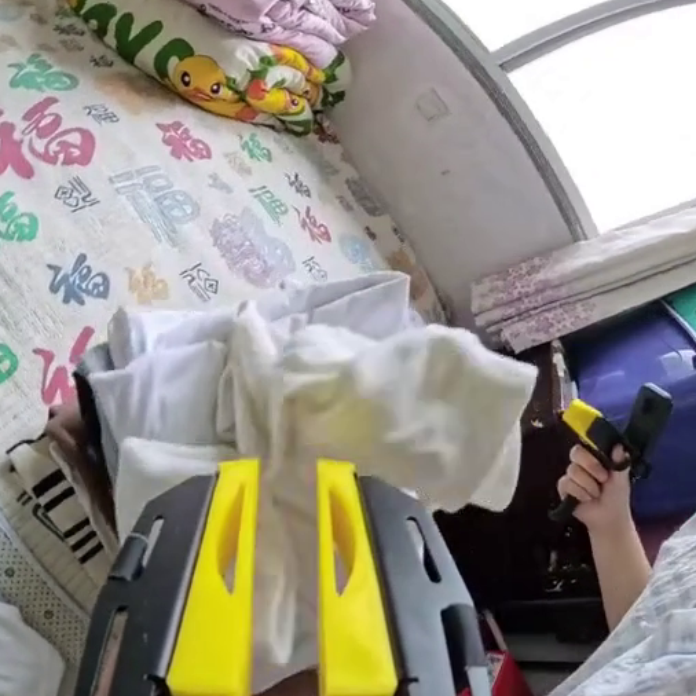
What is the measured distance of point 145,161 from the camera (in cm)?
66.2

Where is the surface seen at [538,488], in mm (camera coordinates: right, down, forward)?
(503, 331, 892)

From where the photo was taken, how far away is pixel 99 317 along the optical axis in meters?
0.467

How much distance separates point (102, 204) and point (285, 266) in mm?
395

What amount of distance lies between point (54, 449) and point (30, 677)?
0.839 ft

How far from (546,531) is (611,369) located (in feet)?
1.554

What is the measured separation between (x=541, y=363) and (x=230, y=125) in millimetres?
1063

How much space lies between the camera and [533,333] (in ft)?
3.837

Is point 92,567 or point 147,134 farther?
point 147,134

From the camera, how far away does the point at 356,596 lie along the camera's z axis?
0.068m

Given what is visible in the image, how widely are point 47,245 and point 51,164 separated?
0.185 m

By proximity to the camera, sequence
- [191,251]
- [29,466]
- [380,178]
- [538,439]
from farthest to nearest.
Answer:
[380,178]
[538,439]
[191,251]
[29,466]

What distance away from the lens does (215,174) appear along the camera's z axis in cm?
80.3

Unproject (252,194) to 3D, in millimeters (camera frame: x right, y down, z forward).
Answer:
(-210, -367, 874)

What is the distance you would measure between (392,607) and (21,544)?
1.452ft

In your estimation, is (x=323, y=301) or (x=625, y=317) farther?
(x=625, y=317)

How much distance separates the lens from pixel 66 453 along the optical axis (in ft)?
1.077

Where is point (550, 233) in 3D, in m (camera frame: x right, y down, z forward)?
(0.691, -0.421, 1.244)

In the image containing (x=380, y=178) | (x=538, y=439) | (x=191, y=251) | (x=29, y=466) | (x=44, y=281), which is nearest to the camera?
(x=29, y=466)

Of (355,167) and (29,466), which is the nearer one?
(29,466)

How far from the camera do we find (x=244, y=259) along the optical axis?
748mm

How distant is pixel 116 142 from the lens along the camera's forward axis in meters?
0.627

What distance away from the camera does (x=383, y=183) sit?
142.0 cm
